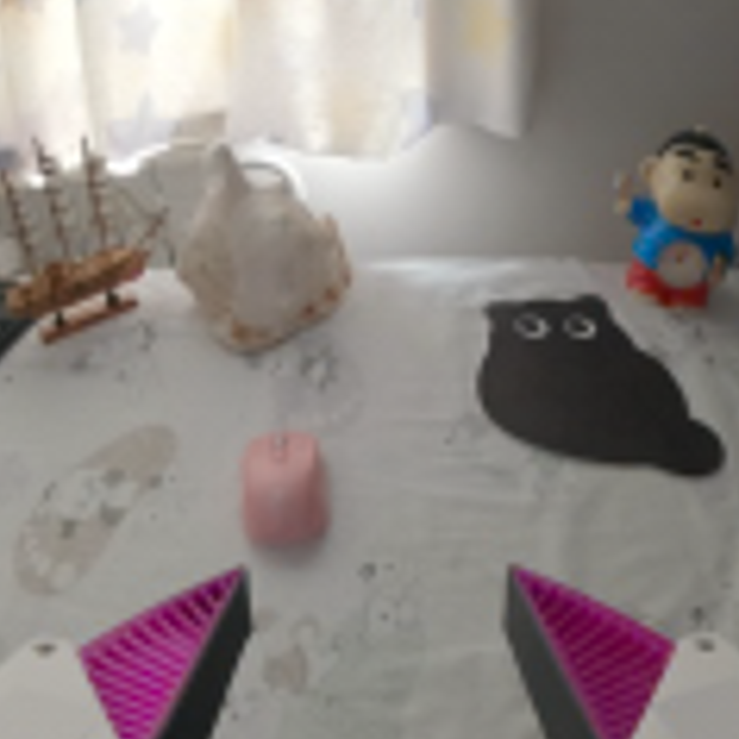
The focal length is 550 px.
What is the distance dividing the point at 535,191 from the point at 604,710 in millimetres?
910

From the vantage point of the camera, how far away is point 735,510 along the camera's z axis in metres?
0.388

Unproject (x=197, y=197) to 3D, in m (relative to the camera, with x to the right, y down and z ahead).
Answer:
(-0.271, -0.269, 0.801)

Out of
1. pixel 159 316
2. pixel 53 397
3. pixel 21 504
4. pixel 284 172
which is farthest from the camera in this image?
pixel 284 172

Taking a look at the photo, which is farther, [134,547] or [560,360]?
[560,360]

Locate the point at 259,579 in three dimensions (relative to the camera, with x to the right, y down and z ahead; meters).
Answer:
(-0.078, 0.149, 0.365)

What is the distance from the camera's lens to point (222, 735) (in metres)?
0.272

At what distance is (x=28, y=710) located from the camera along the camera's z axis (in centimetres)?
6.8

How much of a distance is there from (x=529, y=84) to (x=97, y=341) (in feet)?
2.209

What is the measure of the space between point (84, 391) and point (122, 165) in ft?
1.390

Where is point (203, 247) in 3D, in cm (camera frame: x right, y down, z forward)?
(-17.7, -13.0, 55.7)

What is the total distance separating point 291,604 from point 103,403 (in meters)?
0.288

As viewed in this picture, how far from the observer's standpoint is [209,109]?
0.782 m

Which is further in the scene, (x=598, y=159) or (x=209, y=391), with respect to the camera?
(x=598, y=159)

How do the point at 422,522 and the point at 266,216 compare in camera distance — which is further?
the point at 266,216

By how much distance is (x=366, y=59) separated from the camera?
2.051 ft

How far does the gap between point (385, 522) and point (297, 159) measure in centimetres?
64.3

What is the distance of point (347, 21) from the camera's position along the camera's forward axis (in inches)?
23.71

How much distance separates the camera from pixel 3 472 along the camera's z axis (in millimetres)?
423

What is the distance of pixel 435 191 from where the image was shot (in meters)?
0.890

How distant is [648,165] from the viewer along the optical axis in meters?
0.568

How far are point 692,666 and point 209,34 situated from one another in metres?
0.905

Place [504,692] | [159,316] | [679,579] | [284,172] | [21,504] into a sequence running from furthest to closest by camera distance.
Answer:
[284,172], [159,316], [21,504], [679,579], [504,692]
